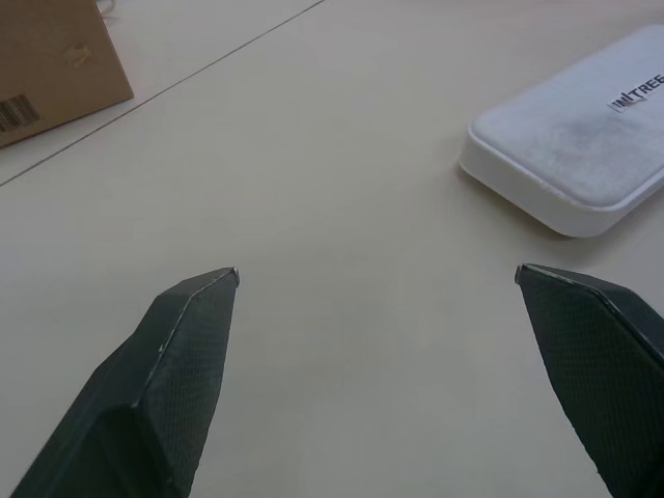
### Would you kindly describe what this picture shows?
Two dark gripper fingers reach over a pale surface, with a rounded white case with lettering on it at the upper right and part of a brown cardboard object at the upper left.

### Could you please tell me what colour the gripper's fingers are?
The gripper's fingers are black.

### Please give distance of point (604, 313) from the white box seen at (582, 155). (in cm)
That's roughly 16.8 cm.

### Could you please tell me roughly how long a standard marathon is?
A standard marathon is about 42.2 kilometres long.

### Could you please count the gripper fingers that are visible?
Two gripper fingers.

